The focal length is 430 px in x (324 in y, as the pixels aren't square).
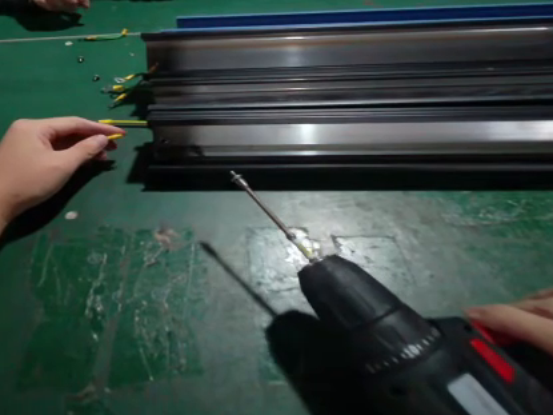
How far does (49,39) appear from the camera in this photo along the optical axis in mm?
497

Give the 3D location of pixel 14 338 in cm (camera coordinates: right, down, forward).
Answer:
(-16.6, 11.2, 28.0)

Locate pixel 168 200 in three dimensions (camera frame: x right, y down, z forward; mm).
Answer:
(-88, -5, 355)

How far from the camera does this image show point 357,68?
0.447m

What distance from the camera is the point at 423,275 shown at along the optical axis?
0.346 metres

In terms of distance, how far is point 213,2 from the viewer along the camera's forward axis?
59.3 cm

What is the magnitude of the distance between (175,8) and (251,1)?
0.396 ft

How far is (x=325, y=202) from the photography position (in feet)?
1.237

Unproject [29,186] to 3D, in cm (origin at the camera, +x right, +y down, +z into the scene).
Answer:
(-17.4, -1.5, 28.3)

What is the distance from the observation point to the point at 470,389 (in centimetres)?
24.0

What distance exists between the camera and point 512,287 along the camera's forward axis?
0.349 m

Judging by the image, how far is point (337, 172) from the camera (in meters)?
0.410

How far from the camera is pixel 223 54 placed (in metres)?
0.421

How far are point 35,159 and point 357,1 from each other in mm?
595
